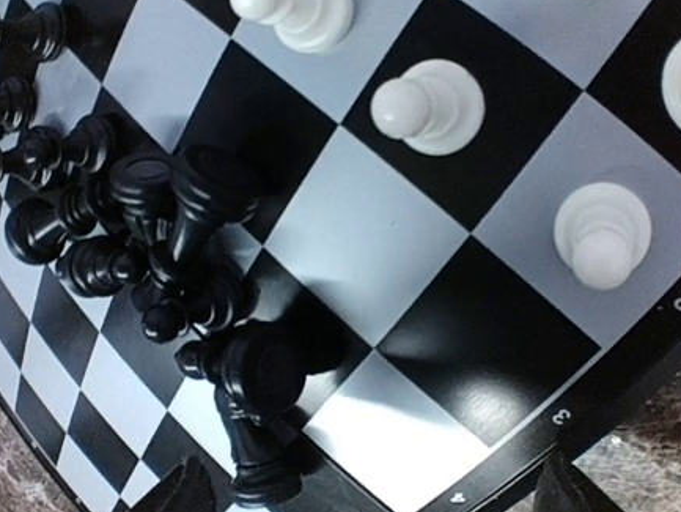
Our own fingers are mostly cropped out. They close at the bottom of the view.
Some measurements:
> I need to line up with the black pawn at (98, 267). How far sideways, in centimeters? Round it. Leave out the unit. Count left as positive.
7
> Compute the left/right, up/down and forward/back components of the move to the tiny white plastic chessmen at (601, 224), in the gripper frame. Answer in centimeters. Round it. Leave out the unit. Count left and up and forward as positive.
-4, 5, 1
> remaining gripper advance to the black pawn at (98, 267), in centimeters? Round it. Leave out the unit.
4
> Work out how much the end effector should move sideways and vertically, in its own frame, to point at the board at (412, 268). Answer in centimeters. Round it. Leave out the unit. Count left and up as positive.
-1, 3
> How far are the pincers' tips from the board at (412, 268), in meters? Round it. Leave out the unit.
0.05
